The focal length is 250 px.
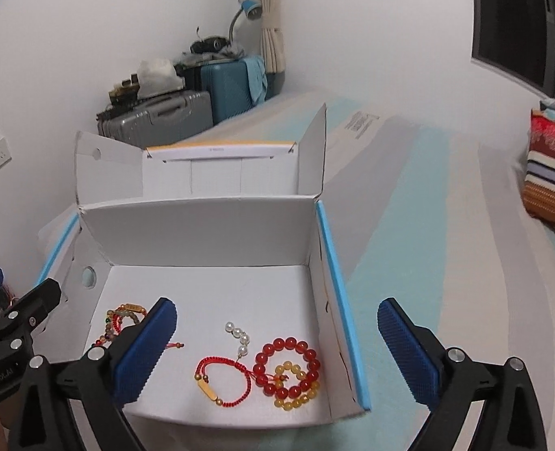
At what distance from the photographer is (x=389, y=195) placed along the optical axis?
54.8cm

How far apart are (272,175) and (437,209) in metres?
0.40

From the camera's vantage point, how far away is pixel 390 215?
483mm

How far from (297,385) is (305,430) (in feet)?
0.18

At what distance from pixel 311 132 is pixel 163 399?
41.5cm

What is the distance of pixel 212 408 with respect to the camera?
0.687ft

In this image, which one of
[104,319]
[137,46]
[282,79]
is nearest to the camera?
[104,319]

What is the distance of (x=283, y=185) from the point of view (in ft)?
1.68

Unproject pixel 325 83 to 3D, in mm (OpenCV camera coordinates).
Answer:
(251, -750, 1151)

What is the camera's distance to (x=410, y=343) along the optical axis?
7.4 cm

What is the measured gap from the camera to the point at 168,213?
294mm

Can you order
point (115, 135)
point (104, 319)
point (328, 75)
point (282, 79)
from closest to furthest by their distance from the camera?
point (104, 319)
point (115, 135)
point (328, 75)
point (282, 79)

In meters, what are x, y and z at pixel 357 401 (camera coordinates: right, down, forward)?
(0.054, 0.118, 0.131)

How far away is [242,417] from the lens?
204 mm

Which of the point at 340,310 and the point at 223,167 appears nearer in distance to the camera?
the point at 340,310

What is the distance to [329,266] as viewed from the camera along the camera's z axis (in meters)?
0.22

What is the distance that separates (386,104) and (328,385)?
1220 mm

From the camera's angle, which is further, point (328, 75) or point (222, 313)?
point (328, 75)

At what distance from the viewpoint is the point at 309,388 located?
8.84 inches

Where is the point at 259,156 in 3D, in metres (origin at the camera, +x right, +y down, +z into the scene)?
(-0.037, -0.143, 0.504)

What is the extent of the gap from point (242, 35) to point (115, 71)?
741 millimetres

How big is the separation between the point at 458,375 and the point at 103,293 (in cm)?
42.2
